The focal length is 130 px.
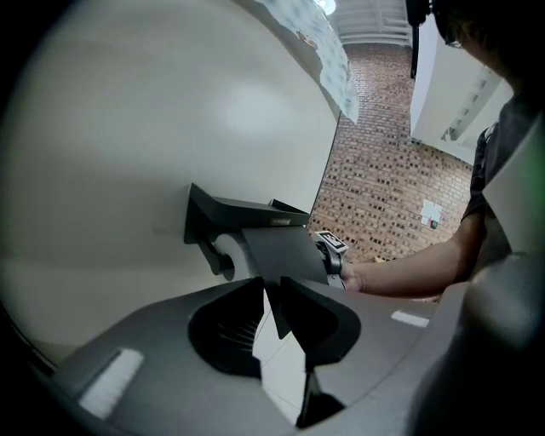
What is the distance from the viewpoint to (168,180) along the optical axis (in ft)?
0.44

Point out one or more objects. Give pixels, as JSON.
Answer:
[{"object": "white toilet paper roll", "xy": [237, 253]}]

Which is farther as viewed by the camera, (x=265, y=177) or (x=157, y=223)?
(x=265, y=177)

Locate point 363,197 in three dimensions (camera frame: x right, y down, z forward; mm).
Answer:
(1386, -283, 1725)

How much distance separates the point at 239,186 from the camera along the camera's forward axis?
8.55 inches

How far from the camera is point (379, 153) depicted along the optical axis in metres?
1.62

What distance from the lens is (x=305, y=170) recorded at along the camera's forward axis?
1.135ft

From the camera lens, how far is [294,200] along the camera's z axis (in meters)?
0.35

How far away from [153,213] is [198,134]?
12.0cm

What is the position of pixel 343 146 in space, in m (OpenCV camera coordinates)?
(1.334, -1.313, 2.070)

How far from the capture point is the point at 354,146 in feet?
6.33

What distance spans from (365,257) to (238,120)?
2.07 metres

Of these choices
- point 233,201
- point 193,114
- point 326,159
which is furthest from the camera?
point 326,159

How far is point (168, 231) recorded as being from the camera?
0.495 ft

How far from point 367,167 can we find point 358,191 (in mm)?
447

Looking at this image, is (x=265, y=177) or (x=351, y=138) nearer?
(x=265, y=177)

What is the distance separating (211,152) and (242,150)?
0.05m

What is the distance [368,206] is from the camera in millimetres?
1653
